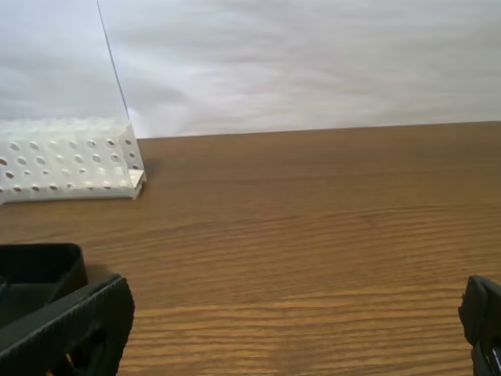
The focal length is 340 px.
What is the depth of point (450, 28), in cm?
56.5
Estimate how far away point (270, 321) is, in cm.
29.0
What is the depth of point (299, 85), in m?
0.59
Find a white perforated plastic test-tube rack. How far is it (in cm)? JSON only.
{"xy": [54, 158], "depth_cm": 41.9}
